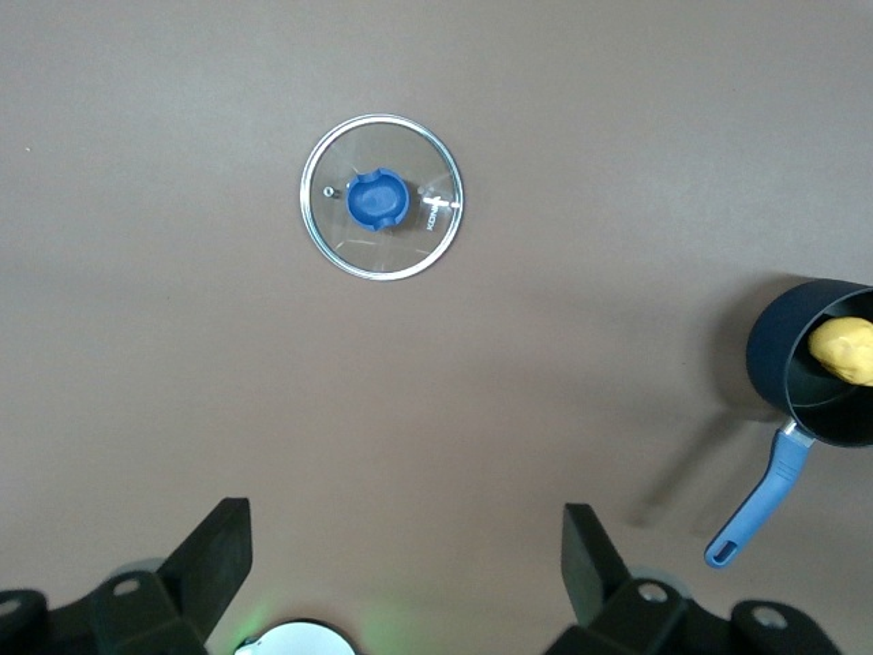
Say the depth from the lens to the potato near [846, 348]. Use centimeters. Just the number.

52.8

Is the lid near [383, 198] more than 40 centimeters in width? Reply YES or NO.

NO

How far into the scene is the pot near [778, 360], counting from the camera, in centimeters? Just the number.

53.7

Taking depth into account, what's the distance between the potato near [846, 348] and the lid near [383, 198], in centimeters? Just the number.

48.8

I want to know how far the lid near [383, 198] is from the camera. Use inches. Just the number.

20.4

